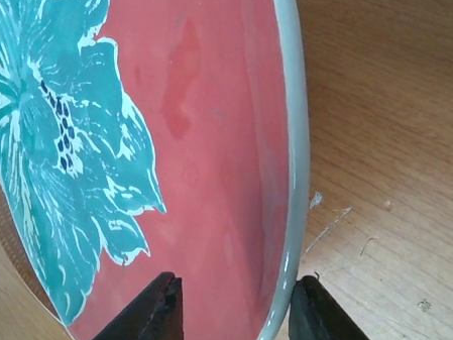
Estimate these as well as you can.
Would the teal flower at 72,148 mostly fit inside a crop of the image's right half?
no
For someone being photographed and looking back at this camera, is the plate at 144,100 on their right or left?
right
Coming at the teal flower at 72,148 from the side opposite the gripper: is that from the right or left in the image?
left
